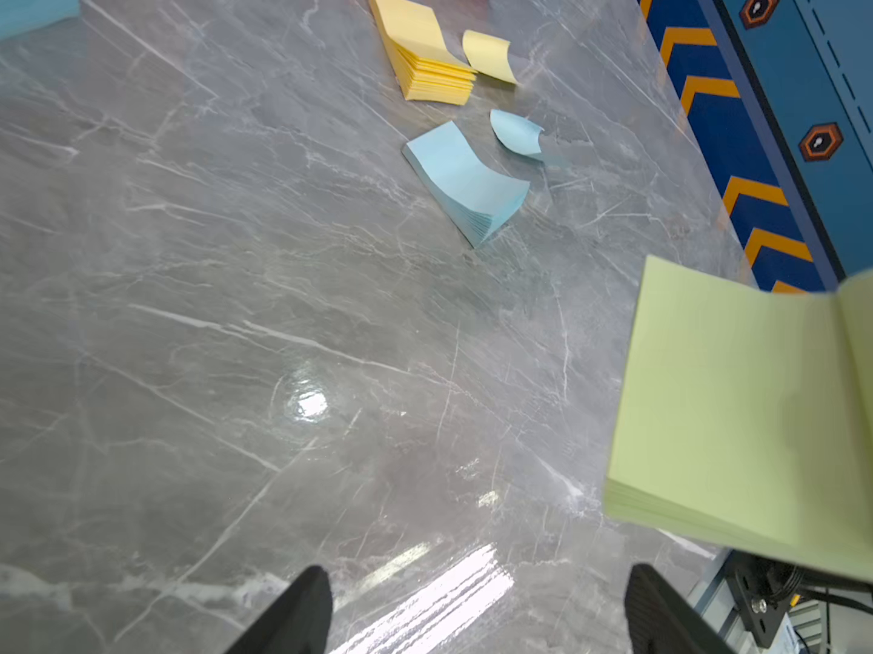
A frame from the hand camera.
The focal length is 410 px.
Pointing the fingers straight at the curled yellow page at [484, 49] calls for a shift of 0.3 centimeters right and 15.1 centimeters up.
The distance from the camera to the curled yellow page at [484, 49] is 34.7 centimeters.
